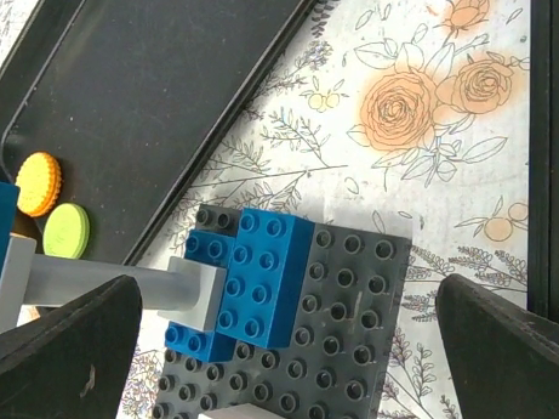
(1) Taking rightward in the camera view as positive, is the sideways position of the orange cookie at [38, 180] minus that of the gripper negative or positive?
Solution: negative
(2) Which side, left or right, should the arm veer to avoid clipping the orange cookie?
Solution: right
